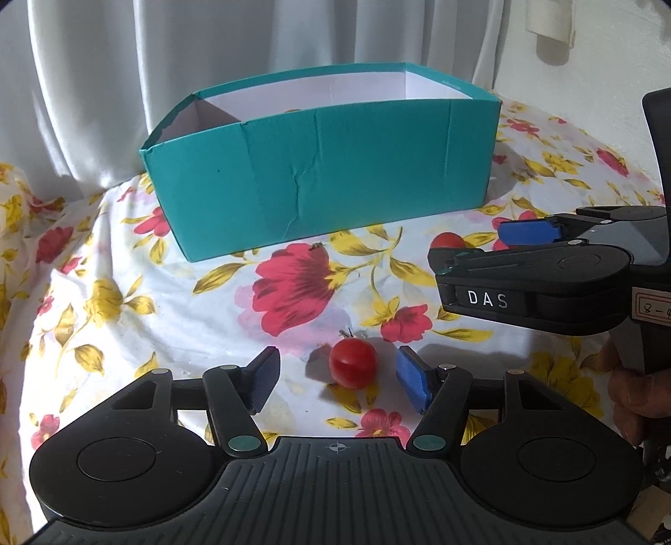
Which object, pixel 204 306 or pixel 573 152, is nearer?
pixel 204 306

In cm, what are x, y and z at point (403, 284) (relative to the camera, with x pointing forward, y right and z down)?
(21.9, 4.8, 0.5)

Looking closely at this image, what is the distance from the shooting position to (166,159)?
182 mm

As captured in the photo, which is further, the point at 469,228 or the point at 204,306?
the point at 469,228

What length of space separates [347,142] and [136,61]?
356mm

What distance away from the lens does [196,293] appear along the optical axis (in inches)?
8.90

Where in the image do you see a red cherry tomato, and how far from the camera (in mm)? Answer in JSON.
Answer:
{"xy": [353, 369], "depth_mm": 158}

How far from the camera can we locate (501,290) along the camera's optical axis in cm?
10.9

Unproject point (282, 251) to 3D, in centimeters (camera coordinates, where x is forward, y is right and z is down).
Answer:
(25.2, -4.3, -2.1)

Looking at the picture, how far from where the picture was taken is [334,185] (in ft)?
0.747

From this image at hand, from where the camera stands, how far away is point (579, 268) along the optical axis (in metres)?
0.086

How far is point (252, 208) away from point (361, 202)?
85 mm

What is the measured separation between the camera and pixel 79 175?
1.125 feet

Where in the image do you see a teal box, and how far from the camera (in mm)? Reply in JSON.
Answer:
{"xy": [327, 176], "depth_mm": 221}

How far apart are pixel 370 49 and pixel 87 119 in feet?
1.533

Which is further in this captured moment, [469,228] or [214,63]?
[214,63]

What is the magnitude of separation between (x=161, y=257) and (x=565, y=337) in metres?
0.339

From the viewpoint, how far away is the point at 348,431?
15.1 cm

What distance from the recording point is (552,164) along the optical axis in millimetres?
348
